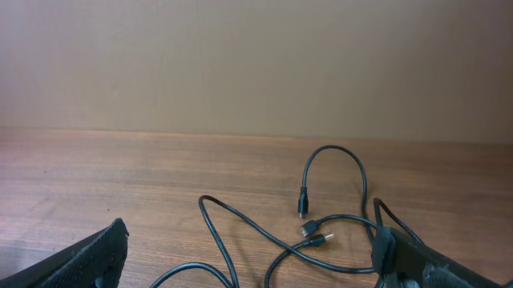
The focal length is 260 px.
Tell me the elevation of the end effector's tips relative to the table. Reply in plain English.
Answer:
I'd estimate 19 centimeters.
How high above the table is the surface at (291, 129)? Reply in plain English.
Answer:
Its height is 2 centimeters.
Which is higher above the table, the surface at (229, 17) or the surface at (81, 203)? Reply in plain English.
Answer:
The surface at (229, 17) is higher.
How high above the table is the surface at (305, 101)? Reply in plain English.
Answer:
It's 9 centimeters up.
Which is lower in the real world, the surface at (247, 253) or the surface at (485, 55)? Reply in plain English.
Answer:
It's the surface at (247, 253).
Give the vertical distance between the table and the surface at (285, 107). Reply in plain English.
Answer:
It's 7 centimeters up.
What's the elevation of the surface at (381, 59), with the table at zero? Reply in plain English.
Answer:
It's 18 centimeters up.
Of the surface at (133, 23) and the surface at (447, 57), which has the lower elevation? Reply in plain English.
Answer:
It's the surface at (447, 57).
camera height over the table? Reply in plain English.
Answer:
It's 26 centimeters up.
